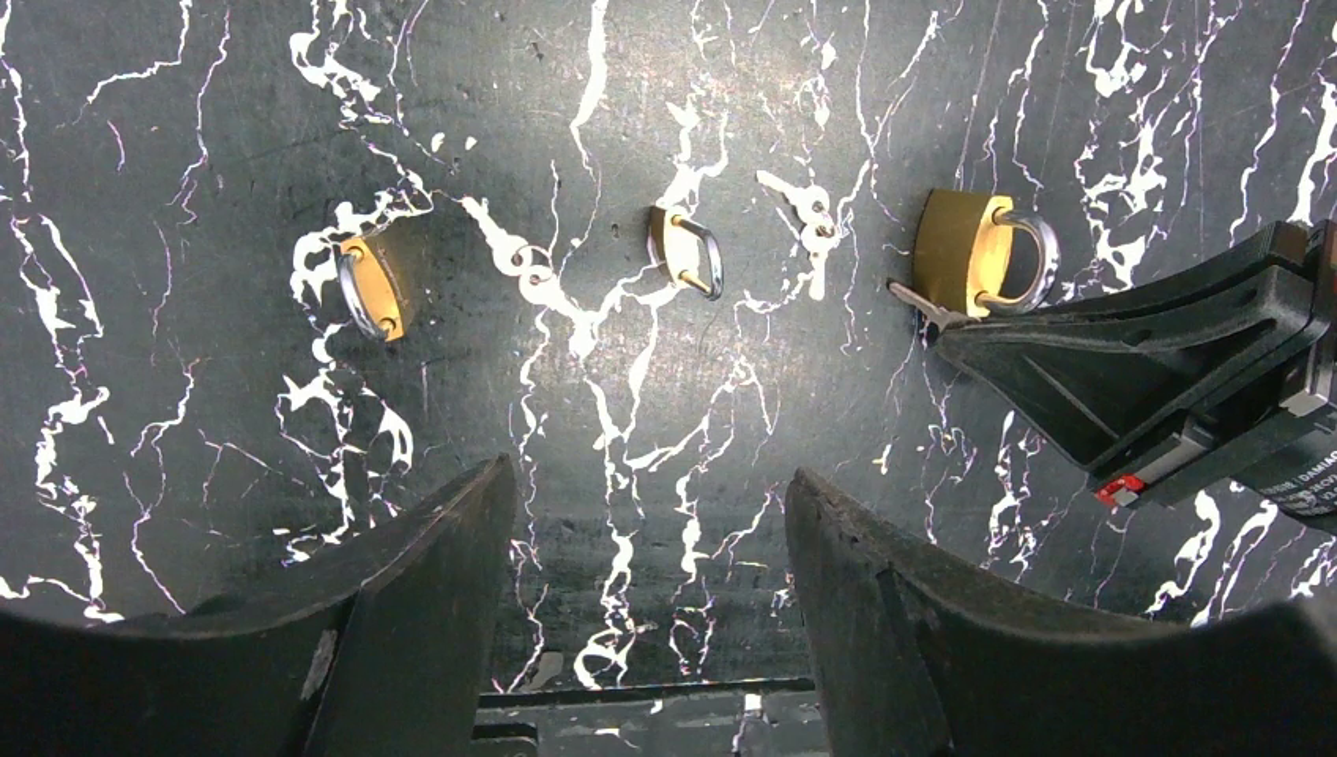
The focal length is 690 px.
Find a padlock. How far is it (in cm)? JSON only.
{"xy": [962, 243], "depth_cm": 27.2}
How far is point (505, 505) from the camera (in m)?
0.138
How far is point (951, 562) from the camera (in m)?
0.088
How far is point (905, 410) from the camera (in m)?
0.329
